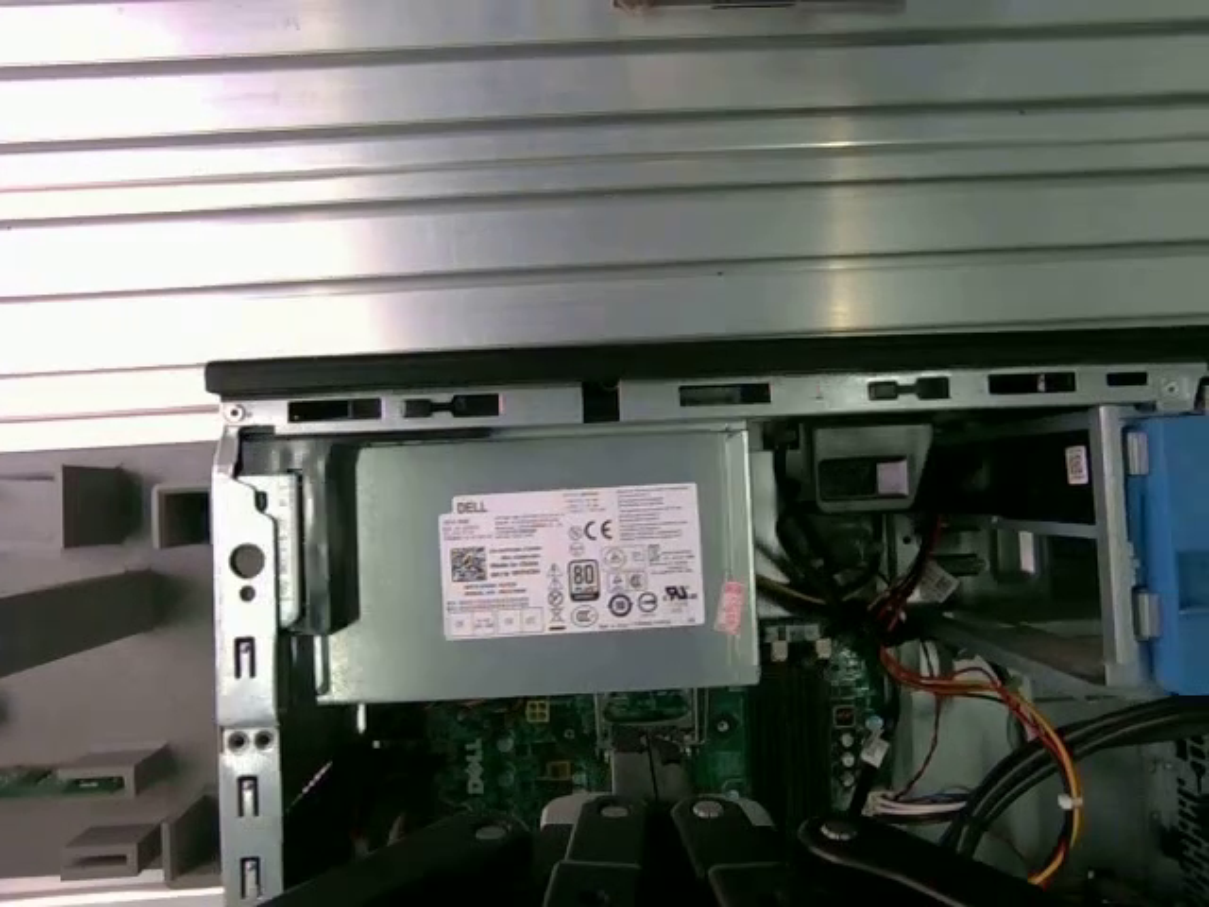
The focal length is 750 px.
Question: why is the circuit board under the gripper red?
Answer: It isn't red, the circuit board there is green.

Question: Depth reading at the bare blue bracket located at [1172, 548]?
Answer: About 215 mm.

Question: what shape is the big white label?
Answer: It's a rectangle, tilted very slightly.

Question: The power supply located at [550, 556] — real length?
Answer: About 118 mm.

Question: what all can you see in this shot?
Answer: An open Dell computer case with a labelled metal box, a green circuit board, bundled cables and a blue plastic part, plus black gripper fingers, grey fixtures on the left and a ridged metal surface.

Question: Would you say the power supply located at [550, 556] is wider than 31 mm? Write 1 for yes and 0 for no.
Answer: 1

